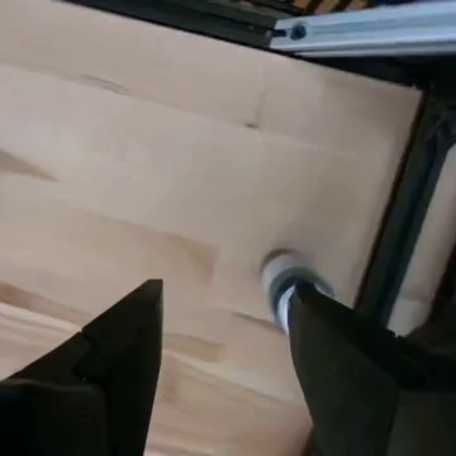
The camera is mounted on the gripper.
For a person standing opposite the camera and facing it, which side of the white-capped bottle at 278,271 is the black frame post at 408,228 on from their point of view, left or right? left
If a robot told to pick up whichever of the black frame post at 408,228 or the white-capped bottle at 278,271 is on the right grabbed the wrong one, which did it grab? the white-capped bottle
